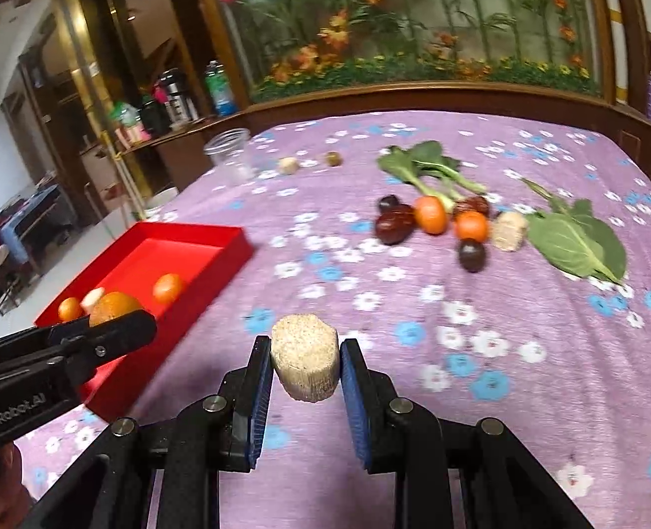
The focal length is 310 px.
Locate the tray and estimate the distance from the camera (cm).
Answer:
(188, 234), 36.6 cm

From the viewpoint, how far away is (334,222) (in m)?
0.342

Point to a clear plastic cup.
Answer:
(231, 154)

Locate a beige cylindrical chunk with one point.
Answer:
[305, 356]

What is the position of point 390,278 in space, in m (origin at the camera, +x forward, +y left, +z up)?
(0.259, -0.056, -0.012)

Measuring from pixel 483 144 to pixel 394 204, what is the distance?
0.277 m

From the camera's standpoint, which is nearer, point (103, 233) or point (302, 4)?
point (302, 4)

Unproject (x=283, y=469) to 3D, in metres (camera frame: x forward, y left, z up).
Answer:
(0.151, 0.023, -0.122)

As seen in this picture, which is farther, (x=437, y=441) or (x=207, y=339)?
(x=207, y=339)

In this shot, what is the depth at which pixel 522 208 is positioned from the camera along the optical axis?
296mm

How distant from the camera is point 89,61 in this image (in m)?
1.283

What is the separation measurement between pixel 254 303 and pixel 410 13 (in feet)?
4.458

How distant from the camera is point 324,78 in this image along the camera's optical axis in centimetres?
123.5

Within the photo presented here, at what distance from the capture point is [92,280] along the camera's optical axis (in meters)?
0.348

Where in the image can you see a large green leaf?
[574,239]

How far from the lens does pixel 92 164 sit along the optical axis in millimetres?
3310

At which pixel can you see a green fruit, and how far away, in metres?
(334, 158), 0.468 metres

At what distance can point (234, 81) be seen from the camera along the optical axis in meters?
1.322

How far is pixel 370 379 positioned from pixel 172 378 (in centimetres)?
19.4

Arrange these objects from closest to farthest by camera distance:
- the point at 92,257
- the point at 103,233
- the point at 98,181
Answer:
1. the point at 92,257
2. the point at 103,233
3. the point at 98,181

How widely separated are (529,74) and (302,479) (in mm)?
1478

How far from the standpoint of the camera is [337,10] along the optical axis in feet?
3.257
